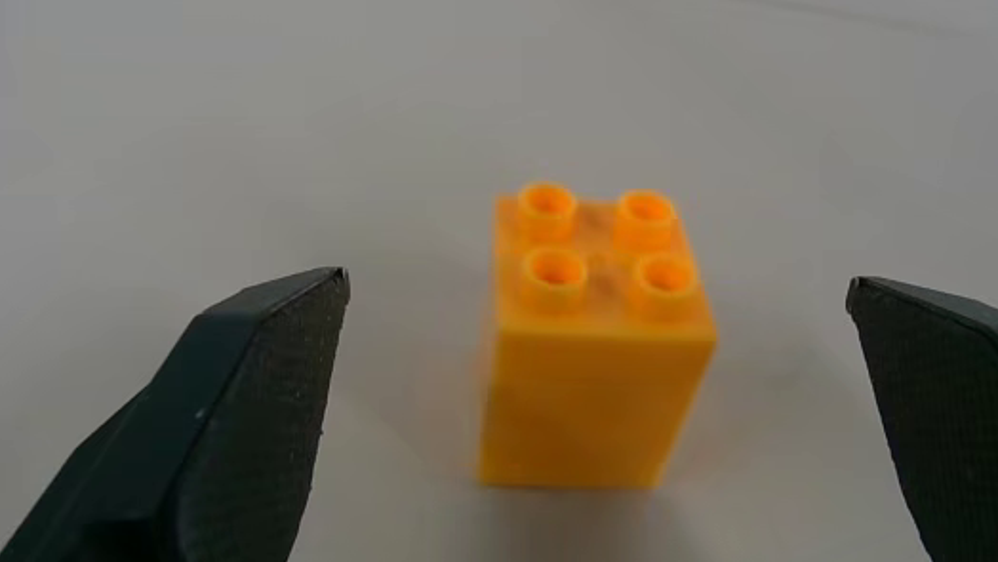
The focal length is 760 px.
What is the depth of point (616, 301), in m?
0.11
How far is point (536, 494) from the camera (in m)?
0.12
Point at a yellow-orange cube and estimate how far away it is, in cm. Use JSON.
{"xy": [598, 336], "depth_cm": 10.4}
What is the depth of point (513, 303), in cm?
10.7
